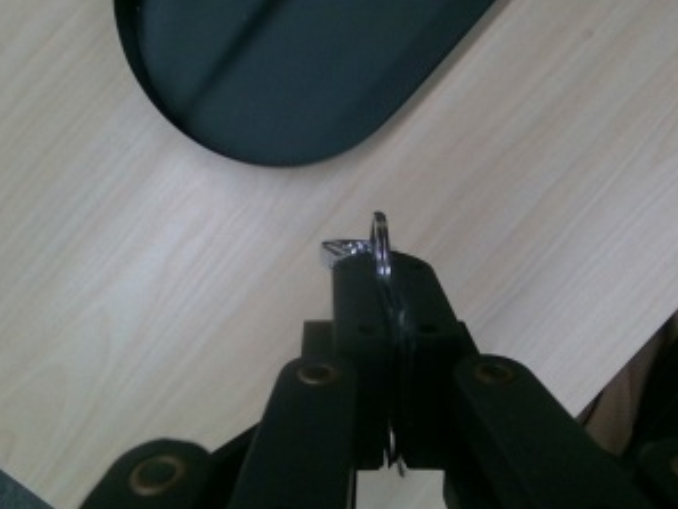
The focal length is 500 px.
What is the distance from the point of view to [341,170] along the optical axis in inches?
10.78

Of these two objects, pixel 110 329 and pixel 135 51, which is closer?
pixel 135 51

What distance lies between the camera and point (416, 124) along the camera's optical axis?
0.273 m

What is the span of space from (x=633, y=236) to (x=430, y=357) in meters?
0.263

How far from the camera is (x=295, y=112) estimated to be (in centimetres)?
26.9

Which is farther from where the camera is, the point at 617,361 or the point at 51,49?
the point at 617,361

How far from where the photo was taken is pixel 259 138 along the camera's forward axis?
0.269 meters

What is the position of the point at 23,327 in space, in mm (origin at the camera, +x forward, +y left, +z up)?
(273, 177, -41)

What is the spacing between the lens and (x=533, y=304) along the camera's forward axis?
289 mm

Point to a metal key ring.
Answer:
(380, 254)

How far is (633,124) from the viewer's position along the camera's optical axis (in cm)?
28.1

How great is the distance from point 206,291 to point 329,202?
8.5cm

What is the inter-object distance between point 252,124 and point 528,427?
23.7cm

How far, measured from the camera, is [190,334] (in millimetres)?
279

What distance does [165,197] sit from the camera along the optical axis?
0.270 m

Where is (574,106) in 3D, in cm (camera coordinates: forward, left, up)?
(27.8, -13.1, 8.3)

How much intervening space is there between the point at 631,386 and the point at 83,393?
0.373 meters
